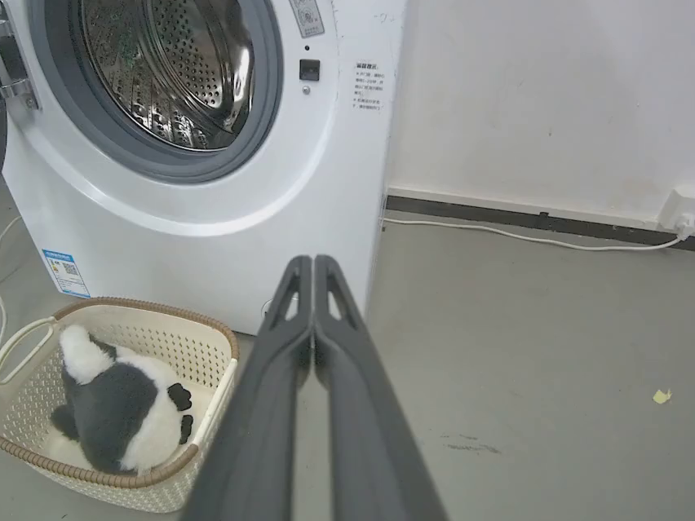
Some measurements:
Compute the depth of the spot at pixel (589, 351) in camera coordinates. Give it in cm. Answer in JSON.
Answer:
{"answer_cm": 77.6}
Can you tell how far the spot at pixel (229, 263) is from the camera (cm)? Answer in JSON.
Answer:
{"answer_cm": 59.8}
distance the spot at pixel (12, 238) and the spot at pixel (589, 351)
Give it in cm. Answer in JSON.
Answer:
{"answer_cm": 131.5}
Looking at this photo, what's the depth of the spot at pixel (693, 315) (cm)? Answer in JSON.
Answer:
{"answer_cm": 86.6}
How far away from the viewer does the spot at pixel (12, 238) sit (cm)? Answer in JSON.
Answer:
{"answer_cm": 91.4}
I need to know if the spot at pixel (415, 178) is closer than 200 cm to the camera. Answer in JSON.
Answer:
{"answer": true}
